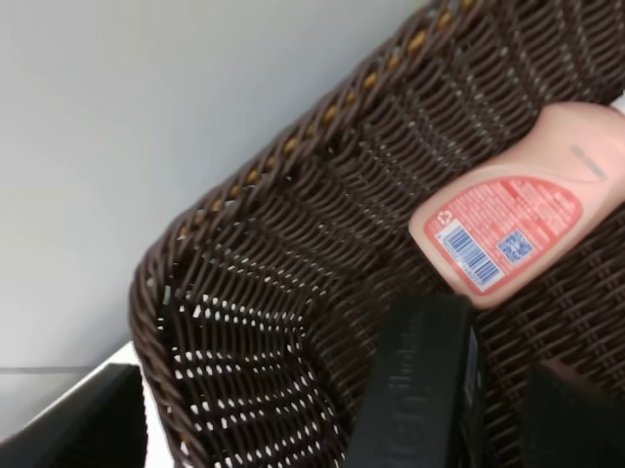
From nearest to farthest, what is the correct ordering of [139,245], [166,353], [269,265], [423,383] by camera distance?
[423,383] → [166,353] → [269,265] → [139,245]

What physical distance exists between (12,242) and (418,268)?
0.204 meters

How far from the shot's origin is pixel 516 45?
0.232 meters

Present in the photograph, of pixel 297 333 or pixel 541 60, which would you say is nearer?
pixel 541 60

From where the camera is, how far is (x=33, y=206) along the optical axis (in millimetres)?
285

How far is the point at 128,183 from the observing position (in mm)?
303

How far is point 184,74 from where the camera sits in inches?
10.41

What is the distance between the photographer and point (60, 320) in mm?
372

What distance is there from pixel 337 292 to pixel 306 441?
0.077m

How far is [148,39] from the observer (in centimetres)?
24.2

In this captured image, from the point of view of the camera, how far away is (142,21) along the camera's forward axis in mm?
235

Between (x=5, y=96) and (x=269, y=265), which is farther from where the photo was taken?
(x=269, y=265)

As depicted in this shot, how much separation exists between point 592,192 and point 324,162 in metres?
0.108

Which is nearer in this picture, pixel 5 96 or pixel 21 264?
pixel 5 96

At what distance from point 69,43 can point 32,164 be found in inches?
2.51

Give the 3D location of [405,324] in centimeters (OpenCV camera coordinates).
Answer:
(3.8, 3.8, 24.7)

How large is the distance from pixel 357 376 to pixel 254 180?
0.404 feet

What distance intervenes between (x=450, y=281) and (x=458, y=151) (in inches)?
2.29

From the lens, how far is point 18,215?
0.936 ft

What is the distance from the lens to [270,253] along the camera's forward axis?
0.293 metres

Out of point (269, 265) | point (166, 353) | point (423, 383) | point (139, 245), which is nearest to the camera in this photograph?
point (423, 383)

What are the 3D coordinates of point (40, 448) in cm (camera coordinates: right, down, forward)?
(-3.7, 2.9, 8.2)

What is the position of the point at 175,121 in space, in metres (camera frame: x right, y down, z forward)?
(-0.066, -0.053, 0.284)
